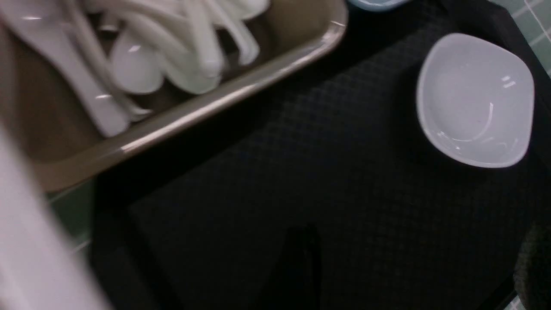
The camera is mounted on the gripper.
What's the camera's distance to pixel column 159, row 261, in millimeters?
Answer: 297 mm
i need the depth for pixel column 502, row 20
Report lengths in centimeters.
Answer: 41.7 cm
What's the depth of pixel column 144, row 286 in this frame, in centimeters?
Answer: 28.9 cm
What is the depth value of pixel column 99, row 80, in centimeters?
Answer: 31.0 cm
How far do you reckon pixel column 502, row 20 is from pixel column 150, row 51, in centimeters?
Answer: 36.3 cm
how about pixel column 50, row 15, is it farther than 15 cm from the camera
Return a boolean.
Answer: true
